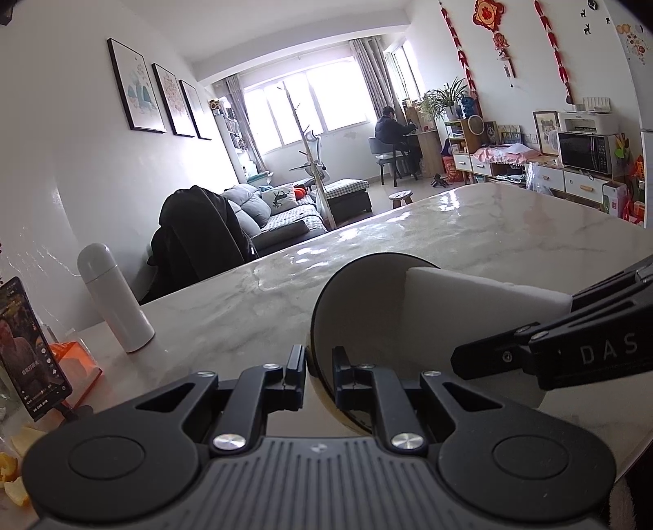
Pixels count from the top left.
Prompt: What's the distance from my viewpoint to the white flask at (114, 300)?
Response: 39 centimetres

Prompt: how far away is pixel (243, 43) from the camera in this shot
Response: 302 centimetres

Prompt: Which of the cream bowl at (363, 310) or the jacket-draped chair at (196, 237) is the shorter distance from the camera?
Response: The cream bowl

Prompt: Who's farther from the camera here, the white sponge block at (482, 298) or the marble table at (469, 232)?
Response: The marble table

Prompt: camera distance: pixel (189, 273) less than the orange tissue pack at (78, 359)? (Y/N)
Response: N

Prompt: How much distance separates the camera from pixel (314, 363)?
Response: 14 centimetres

